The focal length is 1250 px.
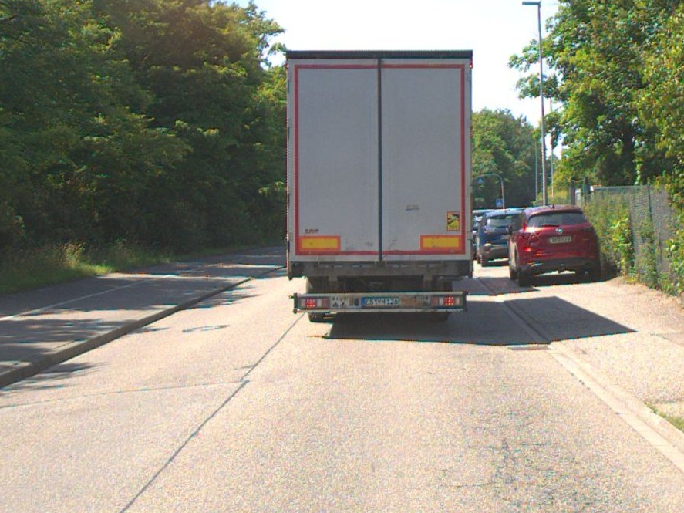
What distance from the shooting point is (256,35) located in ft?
233

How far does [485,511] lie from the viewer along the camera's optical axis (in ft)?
21.6

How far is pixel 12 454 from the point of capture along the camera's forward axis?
9.16 metres

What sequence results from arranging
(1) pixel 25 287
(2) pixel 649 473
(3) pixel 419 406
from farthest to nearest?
(1) pixel 25 287 → (3) pixel 419 406 → (2) pixel 649 473

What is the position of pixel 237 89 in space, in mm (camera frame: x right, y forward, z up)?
(-4306, 51924, 6640)

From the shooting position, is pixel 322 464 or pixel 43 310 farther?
pixel 43 310

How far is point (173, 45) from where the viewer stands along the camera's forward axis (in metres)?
53.8

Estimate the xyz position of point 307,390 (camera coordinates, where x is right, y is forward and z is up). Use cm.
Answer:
(-31, 1146, -117)

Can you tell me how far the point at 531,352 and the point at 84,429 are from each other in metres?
6.71

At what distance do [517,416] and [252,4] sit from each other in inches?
2404

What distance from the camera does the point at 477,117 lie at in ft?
54.0

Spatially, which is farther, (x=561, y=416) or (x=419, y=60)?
(x=419, y=60)

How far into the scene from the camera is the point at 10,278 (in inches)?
1264

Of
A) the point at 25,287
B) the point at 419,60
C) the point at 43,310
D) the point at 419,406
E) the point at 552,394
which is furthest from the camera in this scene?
the point at 25,287

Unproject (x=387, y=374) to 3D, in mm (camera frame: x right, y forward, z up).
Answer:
(475, 12863, -1156)

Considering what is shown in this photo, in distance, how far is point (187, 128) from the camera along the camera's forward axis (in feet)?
161

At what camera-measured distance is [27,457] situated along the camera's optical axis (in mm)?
9035

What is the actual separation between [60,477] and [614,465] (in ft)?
11.6

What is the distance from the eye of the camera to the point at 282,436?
9.02 meters

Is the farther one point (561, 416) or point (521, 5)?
point (521, 5)

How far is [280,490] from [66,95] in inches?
1185

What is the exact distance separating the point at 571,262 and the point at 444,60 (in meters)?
11.1

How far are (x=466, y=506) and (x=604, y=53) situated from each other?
11863 millimetres
